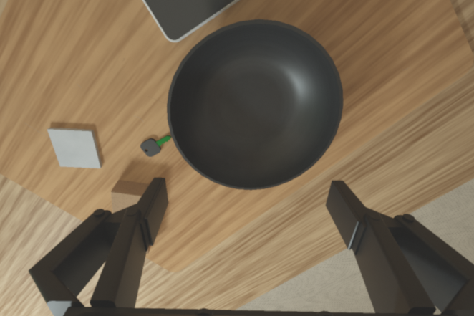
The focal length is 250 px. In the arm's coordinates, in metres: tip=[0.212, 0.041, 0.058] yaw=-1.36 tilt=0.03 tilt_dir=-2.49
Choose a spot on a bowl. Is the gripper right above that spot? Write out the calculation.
Bowl: at (255, 104)
Where the gripper would land: (239, 111)
Error right in the picture ~ 0.018 m
Error up in the picture ~ 0.007 m
Picture right, in the arm's axes = (cos(yaw), sin(yaw)) = (cos(-1.36), sin(-1.36)) = (0.209, -0.978)
Picture up, in the arm's axes = (-sin(yaw), cos(yaw)) = (0.978, 0.209)
Move = error right * picture right + error up * picture up = 0.018 * (0.209, -0.978) + 0.007 * (0.978, 0.209) = (0.011, -0.016) m
New position = tip + move = (0.212, 0.041) + (0.011, -0.016) = (0.223, 0.025) m
Length of the move = sqrt(0.011**2 + (-0.016)**2) = 0.019 m
Lined up (within 0.02 m)? 0.019 < 0.02, so yes
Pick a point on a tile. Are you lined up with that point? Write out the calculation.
Tile: at (75, 147)
Where the gripper would land: (239, 111)
Error right in the picture ~ -0.195 m
Error up in the picture ~ -0.046 m
Picture right, in the arm's axes = (cos(yaw), sin(yaw)) = (cos(-1.36), sin(-1.36)) = (0.209, -0.978)
Picture up, in the arm's axes = (-sin(yaw), cos(yaw)) = (0.978, 0.209)
Move = error right * picture right + error up * picture up = -0.195 * (0.209, -0.978) + (-0.046) * (0.978, 0.209) = (-0.086, 0.181) m
New position = tip + move = (0.212, 0.041) + (-0.086, 0.181) = (0.126, 0.222) m
Length of the move = sqrt((-0.086)**2 + 0.181**2) = 0.200 m
Lined up (within 0.02 m)? 0.200 >= 0.02, so no
